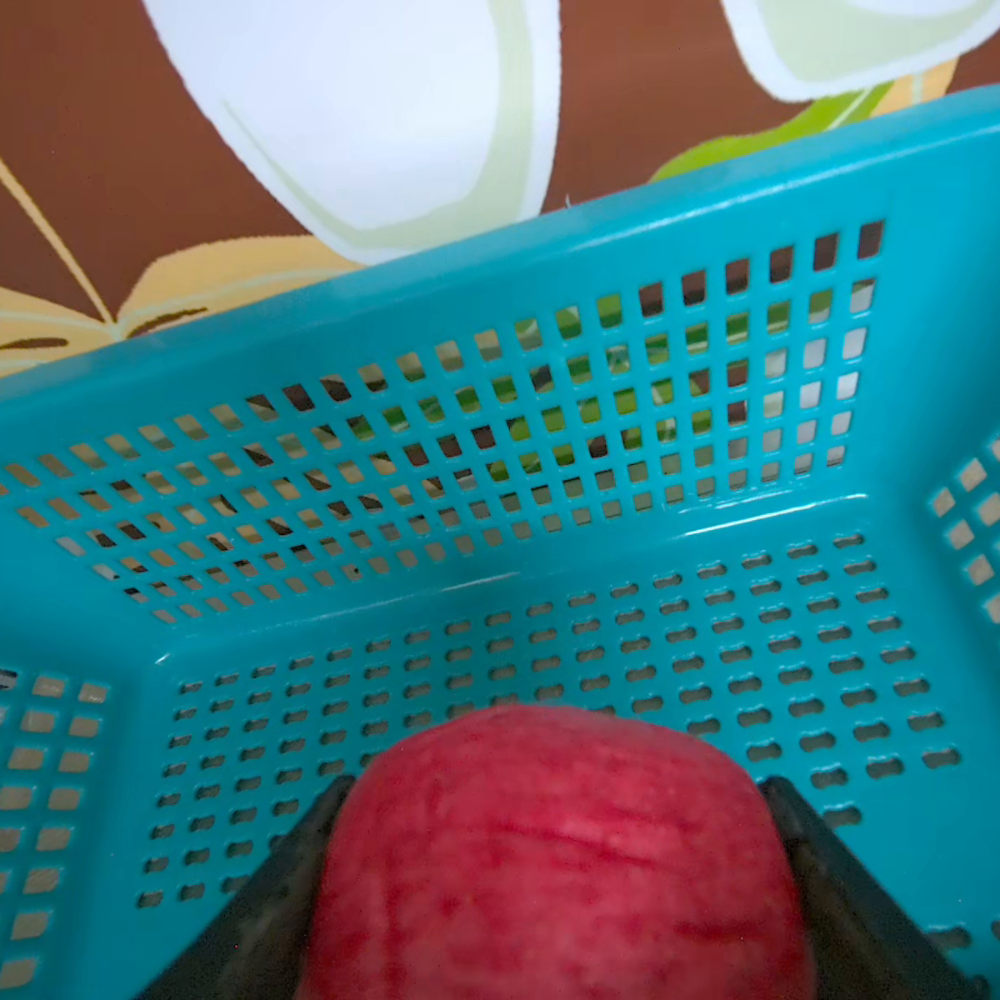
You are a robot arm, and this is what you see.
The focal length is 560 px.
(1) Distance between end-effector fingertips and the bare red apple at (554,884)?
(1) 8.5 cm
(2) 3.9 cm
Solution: 2
